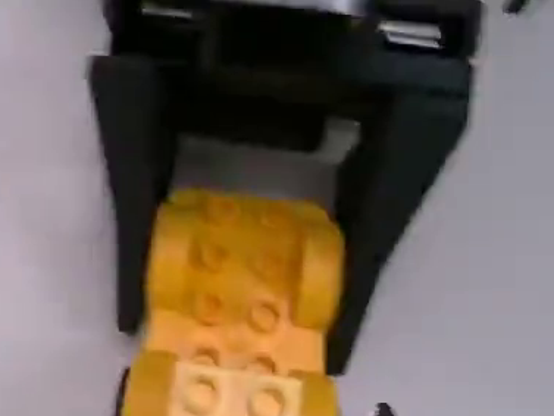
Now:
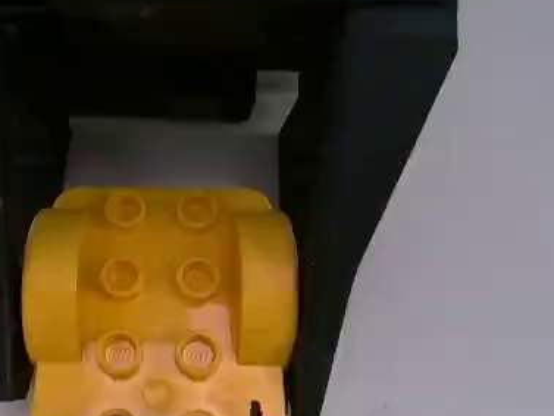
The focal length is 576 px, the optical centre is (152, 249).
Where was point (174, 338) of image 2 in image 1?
[249, 303]
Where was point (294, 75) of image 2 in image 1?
[355, 124]
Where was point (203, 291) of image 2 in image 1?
[273, 273]
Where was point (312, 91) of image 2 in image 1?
[365, 137]
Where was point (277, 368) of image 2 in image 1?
[320, 332]
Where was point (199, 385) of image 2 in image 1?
[264, 337]
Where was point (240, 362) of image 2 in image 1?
[295, 325]
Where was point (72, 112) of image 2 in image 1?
[182, 129]
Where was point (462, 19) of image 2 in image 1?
[494, 86]
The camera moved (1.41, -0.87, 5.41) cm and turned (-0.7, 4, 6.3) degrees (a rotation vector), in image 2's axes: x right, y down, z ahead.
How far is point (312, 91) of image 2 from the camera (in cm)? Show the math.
Same point in image 1: (365, 137)
Lens distortion: small
Without the rotation = (365, 137) rotated by (0.7, -4, -6.3) degrees = (307, 112)
Parallax in y = 112 - 91 = 21 px
Pixels from centre = 112 - 249 = -137 px
Depth = (focal length · move down - pixels from centre · move ahead) / parallax = (576 · (-0.87) - (-137) · 5.41) / 21 = (-501.12 - (-741.17)) / 21 = 240.05 / 21 = 11.4 cm
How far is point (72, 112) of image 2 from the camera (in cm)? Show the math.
Same point in image 1: (182, 129)
Lens distortion: small
Without the rotation = (182, 129) rotated by (0.7, -4, -6.3) degrees = (128, 121)
Parallax in x = 128 - 72 = 56 px
Pixels from centre = 128 - 152 = -24 px
Depth = (focal length · move right - pixels from centre · move ahead) / parallax = (576 · 1.41 - (-24) · 5.41) / 56 = (812.16 - (-129.84)) / 56 = 942 / 56 = 16.8 cm
